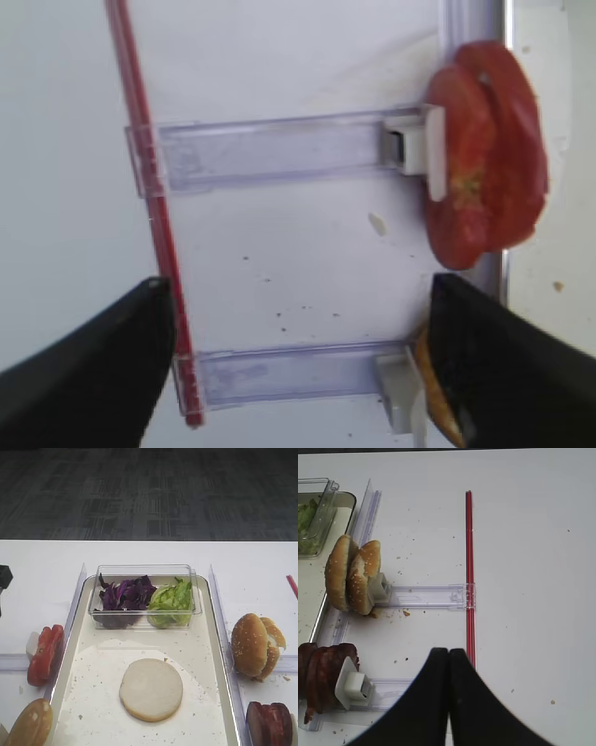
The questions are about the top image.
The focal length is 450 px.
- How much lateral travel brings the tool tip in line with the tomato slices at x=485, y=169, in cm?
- right 8 cm
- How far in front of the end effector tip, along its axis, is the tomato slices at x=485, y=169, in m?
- 0.08 m
